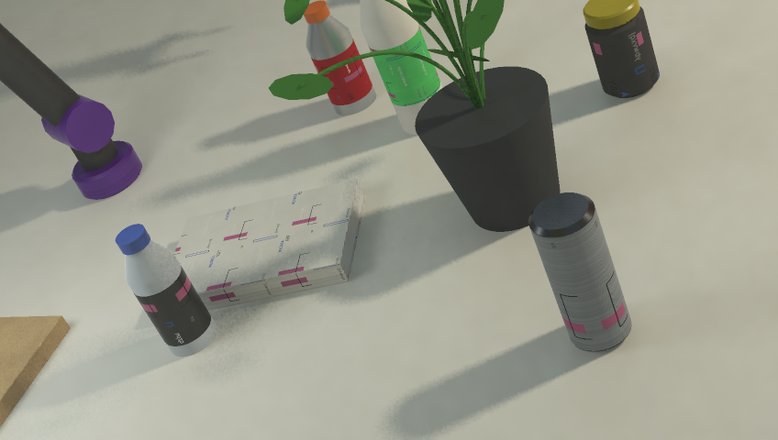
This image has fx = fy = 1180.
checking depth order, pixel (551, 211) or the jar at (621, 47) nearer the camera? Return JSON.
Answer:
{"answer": "pixel (551, 211)"}
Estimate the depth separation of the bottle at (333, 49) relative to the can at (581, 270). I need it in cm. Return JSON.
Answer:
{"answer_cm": 46.1}
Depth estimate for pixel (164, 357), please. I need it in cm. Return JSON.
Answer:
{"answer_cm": 118.2}
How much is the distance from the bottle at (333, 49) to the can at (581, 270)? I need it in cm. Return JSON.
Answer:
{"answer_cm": 56.2}
